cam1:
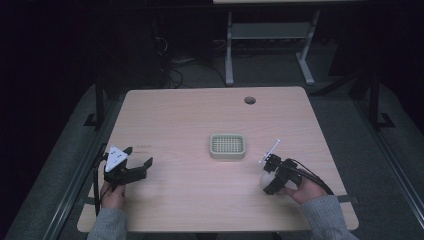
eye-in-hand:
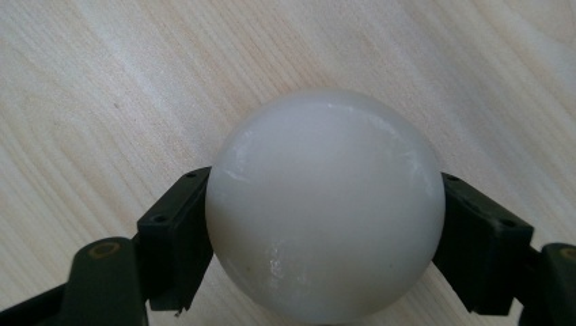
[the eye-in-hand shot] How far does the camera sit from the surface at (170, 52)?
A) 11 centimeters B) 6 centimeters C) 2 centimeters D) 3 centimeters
A) 11 centimeters
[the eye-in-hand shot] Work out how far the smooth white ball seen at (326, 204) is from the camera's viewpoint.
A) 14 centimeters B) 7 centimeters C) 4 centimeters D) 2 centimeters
B) 7 centimeters
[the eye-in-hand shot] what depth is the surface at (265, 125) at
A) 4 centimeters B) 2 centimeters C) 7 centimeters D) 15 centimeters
C) 7 centimeters
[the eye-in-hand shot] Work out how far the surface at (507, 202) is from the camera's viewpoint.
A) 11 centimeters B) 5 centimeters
A) 11 centimeters
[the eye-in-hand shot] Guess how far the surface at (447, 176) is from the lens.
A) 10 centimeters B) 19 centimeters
A) 10 centimeters
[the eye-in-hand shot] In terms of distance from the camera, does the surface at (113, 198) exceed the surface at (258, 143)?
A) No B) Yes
B) Yes
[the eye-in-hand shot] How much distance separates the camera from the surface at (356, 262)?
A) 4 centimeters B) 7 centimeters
B) 7 centimeters
